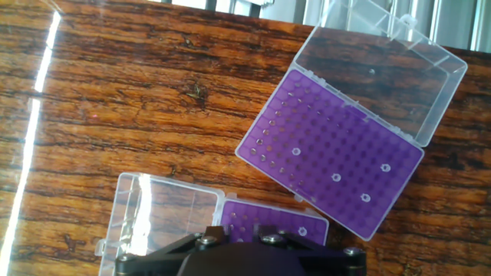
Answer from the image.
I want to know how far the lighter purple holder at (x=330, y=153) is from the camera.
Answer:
Seen from the camera, the lighter purple holder at (x=330, y=153) lies at a depth of 26.5 centimetres.
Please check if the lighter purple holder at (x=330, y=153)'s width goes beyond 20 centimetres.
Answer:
no
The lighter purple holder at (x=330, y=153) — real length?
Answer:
End to end, the lighter purple holder at (x=330, y=153) spans about 12.1 centimetres.
